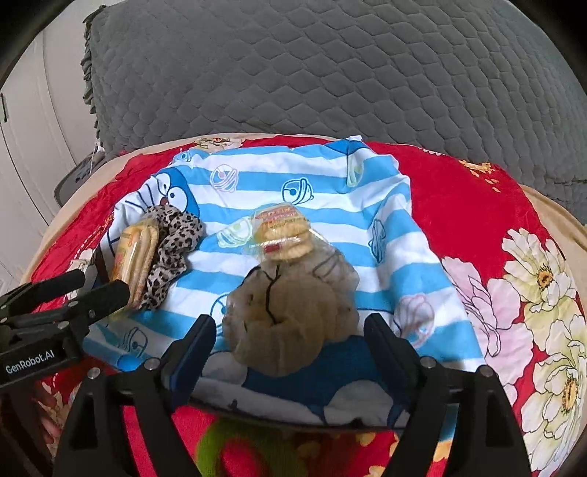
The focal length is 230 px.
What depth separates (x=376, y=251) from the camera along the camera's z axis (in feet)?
0.616

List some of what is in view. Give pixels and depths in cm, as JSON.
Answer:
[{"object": "beige fluffy scrunchie", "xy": [290, 315], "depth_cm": 12.6}, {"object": "grey quilted cushion", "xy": [330, 66], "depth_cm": 30.8}, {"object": "blue-and-white striped cartoon cloth", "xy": [330, 176], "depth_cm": 22.7}, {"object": "leopard-print scrunchie", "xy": [172, 253], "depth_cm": 18.4}, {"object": "wrapped rice-cracker pack", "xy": [134, 257], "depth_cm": 15.3}, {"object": "red bedspread", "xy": [477, 220], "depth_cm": 19.9}]

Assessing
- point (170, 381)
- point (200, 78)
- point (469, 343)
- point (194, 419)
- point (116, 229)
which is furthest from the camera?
point (200, 78)

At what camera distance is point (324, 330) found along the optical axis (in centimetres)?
12.5

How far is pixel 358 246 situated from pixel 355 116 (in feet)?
1.065

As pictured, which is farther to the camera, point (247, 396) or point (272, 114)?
point (272, 114)

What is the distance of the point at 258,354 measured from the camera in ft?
0.422

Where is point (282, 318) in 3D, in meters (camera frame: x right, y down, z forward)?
(-0.005, 0.036, 0.127)

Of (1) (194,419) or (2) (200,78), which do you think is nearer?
(1) (194,419)

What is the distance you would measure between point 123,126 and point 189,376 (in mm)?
706

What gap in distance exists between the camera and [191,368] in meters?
0.077

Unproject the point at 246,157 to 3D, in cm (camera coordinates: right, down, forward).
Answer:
(-5.2, -11.3, 23.7)

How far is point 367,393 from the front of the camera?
0.118 m

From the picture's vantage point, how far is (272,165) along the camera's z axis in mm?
230

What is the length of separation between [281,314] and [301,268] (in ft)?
0.103

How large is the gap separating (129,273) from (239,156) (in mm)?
174

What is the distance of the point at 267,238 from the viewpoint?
0.144 m

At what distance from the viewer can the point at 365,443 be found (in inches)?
4.09
